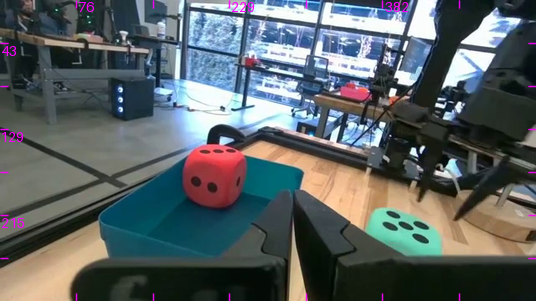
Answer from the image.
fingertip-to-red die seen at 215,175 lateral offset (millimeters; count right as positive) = -90
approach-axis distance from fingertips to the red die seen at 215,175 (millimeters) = 266
